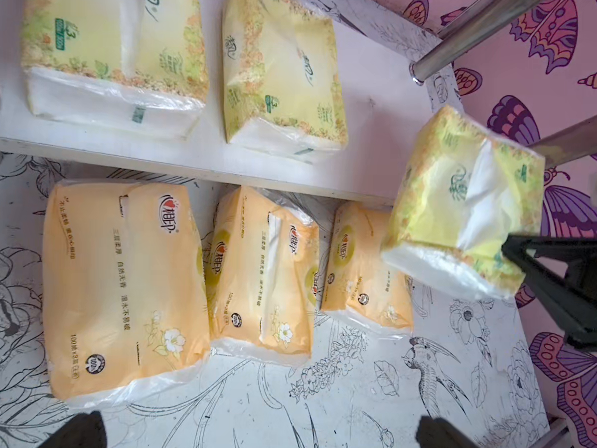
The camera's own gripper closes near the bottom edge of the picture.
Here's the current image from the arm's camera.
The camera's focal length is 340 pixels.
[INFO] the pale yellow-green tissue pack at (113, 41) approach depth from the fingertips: 6 in.
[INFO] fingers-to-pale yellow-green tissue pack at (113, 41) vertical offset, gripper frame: Up 4 in.
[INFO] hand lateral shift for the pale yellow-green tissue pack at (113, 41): Left 3 in.
